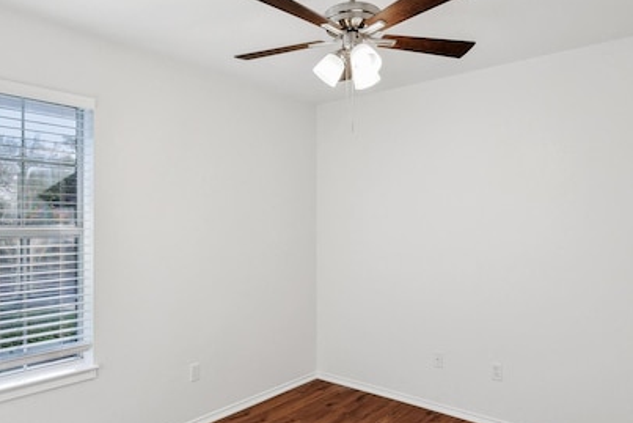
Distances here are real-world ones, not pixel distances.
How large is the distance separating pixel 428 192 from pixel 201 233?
1.75 meters

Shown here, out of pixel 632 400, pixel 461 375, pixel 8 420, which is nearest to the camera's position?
pixel 8 420

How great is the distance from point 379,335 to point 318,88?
2.10 metres

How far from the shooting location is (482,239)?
3.46 metres

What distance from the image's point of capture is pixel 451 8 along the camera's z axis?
2.47 metres

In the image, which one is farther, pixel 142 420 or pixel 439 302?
pixel 439 302

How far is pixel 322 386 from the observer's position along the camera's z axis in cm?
416

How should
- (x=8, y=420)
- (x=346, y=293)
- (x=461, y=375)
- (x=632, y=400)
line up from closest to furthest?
(x=8, y=420)
(x=632, y=400)
(x=461, y=375)
(x=346, y=293)

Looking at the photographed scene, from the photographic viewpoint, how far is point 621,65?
2936 mm

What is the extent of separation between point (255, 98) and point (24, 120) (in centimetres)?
175

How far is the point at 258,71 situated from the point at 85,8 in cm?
127

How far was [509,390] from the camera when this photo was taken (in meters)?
3.31

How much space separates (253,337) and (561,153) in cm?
258

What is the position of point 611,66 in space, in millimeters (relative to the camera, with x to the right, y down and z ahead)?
(1774, -866, 2964)

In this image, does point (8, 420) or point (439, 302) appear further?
point (439, 302)

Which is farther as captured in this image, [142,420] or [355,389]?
[355,389]

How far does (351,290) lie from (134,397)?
198 cm

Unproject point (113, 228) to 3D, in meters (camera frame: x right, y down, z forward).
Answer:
(-1.23, 0.11, 2.84)

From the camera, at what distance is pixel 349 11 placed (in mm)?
1975

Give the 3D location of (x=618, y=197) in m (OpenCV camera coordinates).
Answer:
(1.81, -0.08, 2.93)

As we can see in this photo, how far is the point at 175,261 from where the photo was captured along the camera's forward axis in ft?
10.5

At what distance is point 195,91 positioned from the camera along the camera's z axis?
3.34 meters

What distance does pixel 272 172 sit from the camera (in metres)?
3.96
